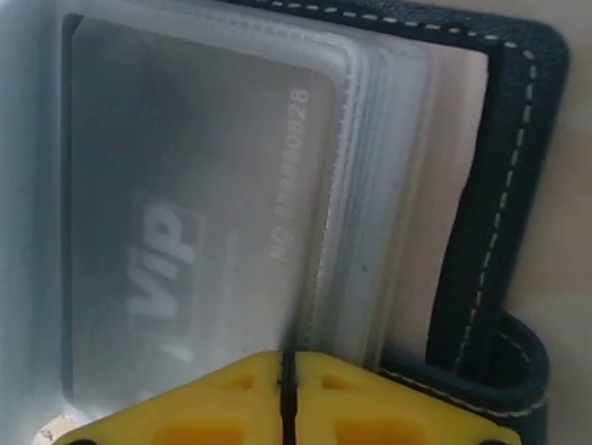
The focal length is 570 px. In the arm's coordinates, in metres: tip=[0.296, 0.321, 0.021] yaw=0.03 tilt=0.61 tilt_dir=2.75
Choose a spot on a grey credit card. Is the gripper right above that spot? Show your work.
Grey credit card: pixel (199, 157)
Spot straight below the gripper: (319, 355)
Gap right in the image ≈ -0.016 m
Gap up in the image ≈ 0.036 m
Image right, in the arm's axes = (cos(yaw), sin(yaw)) = (cos(0.03), sin(0.03)) = (1.000, 0.030)
Image up, in the arm's axes = (-sin(yaw), cos(yaw)) = (-0.030, 1.000)
Move = gap right * image right + gap up * image up = -0.016 * (1.000, 0.030) + 0.036 * (-0.030, 1.000) = (-0.017, 0.036) m
Target = tip + move = (0.296, 0.321) + (-0.017, 0.036) = (0.279, 0.357) m
Distance to move = sqrt((-0.017)^2 + 0.036^2) = 0.040 m
Lined up (within 0.02 m)? 0.040 >= 0.02, so no
